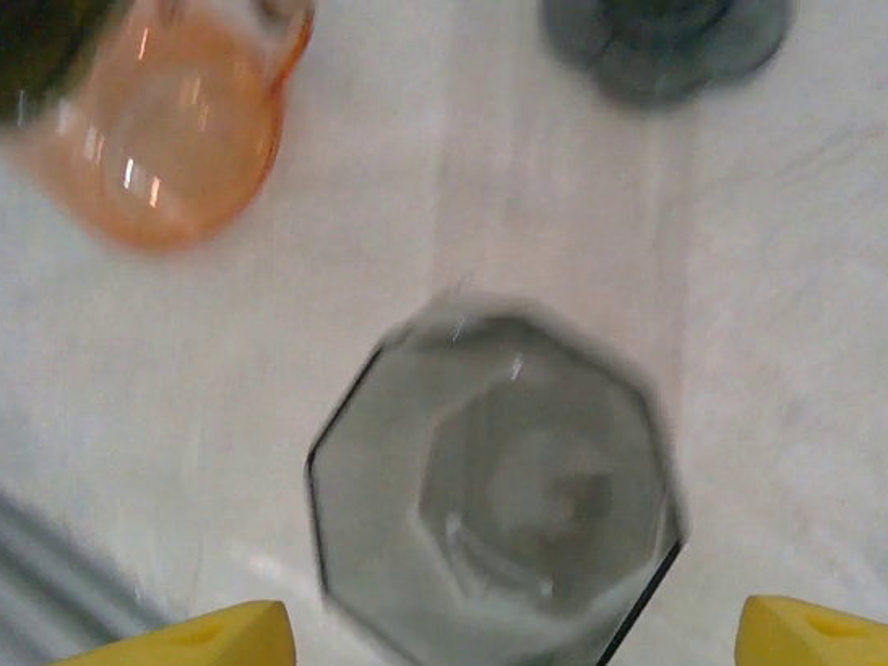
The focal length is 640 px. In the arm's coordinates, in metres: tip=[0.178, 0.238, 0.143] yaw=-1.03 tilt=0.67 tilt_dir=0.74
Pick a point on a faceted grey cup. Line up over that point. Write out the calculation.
Faceted grey cup: pixel (497, 496)
Where the gripper would land: (540, 600)
Error right in the picture: about -0.009 m
Error up in the picture: about 0.020 m
Picture right, in the arm's axes = (cos(yaw), sin(yaw)) = (cos(-1.03), sin(-1.03)) = (0.515, -0.857)
Picture up, in the arm's axes = (-sin(yaw), cos(yaw)) = (0.857, 0.515)
Move = error right * picture right + error up * picture up = -0.009 * (0.515, -0.857) + 0.020 * (0.857, 0.515) = (0.013, 0.018) m
New position = tip + move = (0.178, 0.238) + (0.013, 0.018) = (0.191, 0.256) m
Distance to move = sqrt(0.013^2 + 0.018^2) = 0.022 m
Lined up to begin with (within 0.02 m)? 0.022 >= 0.02, so no
